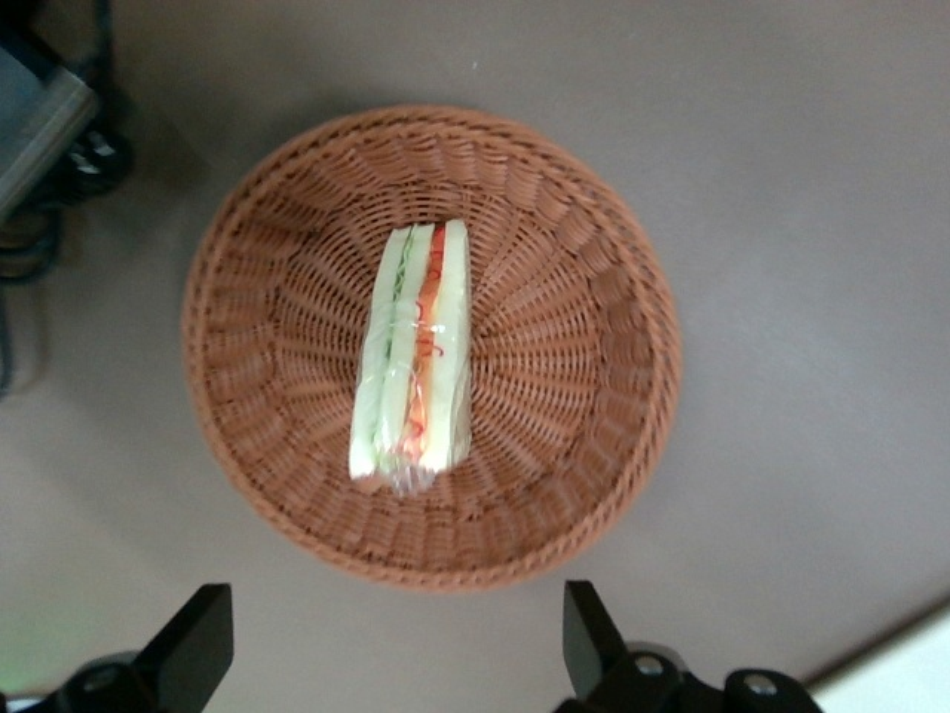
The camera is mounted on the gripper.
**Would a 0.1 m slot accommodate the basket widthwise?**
no

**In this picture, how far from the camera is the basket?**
about 0.360 m

